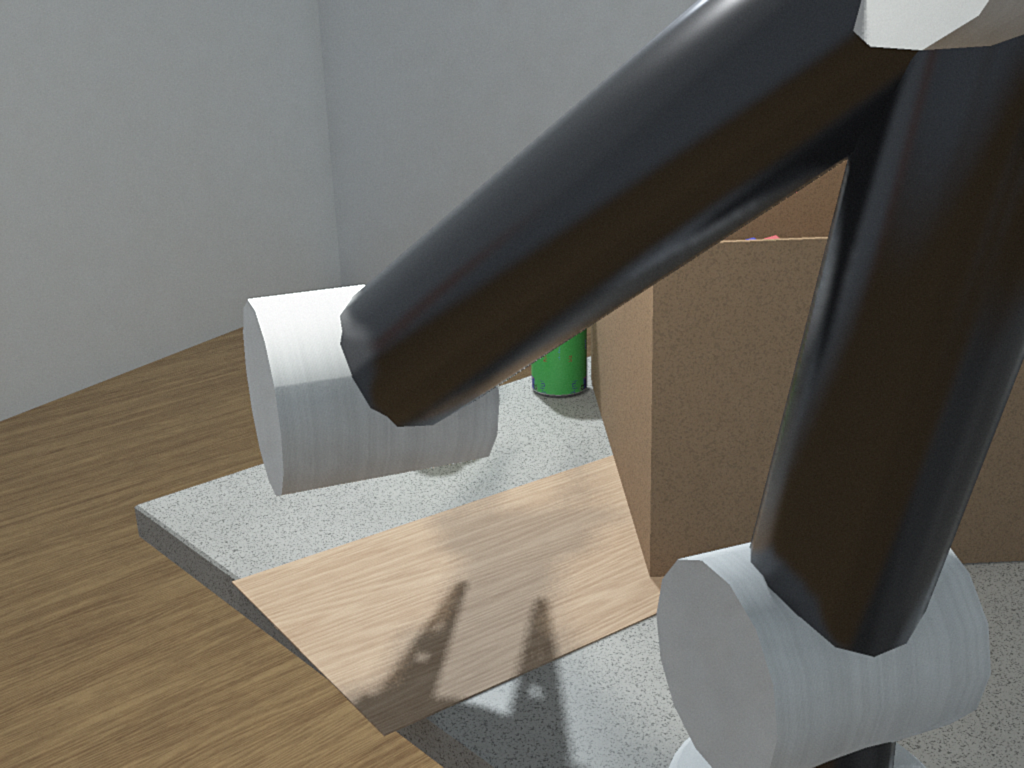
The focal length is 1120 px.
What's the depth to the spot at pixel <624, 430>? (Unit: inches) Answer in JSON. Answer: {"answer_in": 32.8}
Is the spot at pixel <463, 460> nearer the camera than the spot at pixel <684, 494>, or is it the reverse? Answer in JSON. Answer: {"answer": "spot at pixel <463, 460>"}
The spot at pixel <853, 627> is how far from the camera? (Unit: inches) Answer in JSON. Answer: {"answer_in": 16.1}
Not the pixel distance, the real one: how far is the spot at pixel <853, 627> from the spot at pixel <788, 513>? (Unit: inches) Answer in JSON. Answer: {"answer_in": 2.0}
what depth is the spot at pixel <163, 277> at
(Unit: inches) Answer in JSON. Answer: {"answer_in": 155.5}
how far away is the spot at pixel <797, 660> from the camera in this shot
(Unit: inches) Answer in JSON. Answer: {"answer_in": 16.1}
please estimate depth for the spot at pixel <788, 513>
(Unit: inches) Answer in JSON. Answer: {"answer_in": 15.9}
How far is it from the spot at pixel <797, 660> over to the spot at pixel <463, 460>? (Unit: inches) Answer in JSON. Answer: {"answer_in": 7.3}
